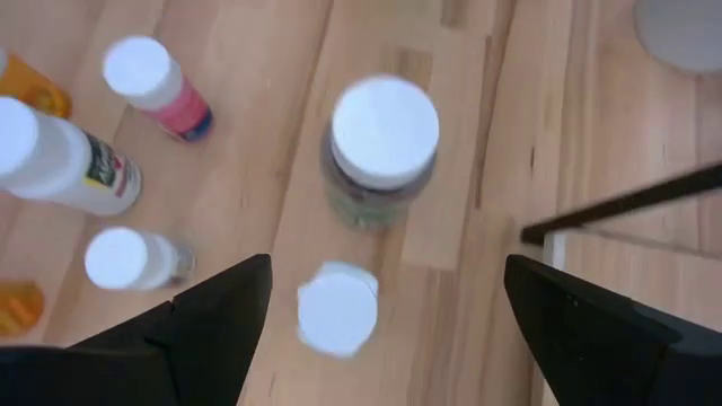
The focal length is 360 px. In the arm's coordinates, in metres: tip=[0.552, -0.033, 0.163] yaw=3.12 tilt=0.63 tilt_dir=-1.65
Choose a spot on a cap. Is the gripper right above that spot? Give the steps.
Cap: at (385, 123)
Spot straight below the gripper: (373, 281)
Offset right in the picture: about 0.003 m
Offset up in the picture: about 0.069 m
Picture right, in the arm's axes = (cos(yaw), sin(yaw)) = (cos(3.12), sin(3.12)) = (-1.000, 0.022)
Picture up, in the arm's axes = (-sin(yaw), cos(yaw)) = (-0.022, -1.000)
Move = offset right * picture right + offset up * picture up = 0.003 * (-1.000, 0.022) + 0.069 * (-0.022, -1.000) = (-0.005, -0.069) m
New position = tip + move = (0.552, -0.033) + (-0.005, -0.069) = (0.547, -0.102) m
Length of the move = sqrt((-0.005)^2 + (-0.069)^2) = 0.069 m
Lined up (within 0.02 m)? 0.069 >= 0.02, so no
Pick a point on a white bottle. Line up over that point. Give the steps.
White bottle: at (63, 168)
Spot straight below the gripper: (373, 281)
Offset right in the picture: about -0.172 m
Offset up in the picture: about 0.060 m
Picture right, in the arm's axes = (cos(yaw), sin(yaw)) = (cos(3.12), sin(3.12)) = (-1.000, 0.022)
Picture up, in the arm's axes = (-sin(yaw), cos(yaw)) = (-0.022, -1.000)
Move = offset right * picture right + offset up * picture up = -0.172 * (-1.000, 0.022) + 0.060 * (-0.022, -1.000) = (0.171, -0.064) m
New position = tip + move = (0.552, -0.033) + (0.171, -0.064) = (0.723, -0.097) m
Length of the move = sqrt(0.171^2 + (-0.064)^2) = 0.183 m
Lined up before the move (within 0.02 m)? 0.183 >= 0.02, so no
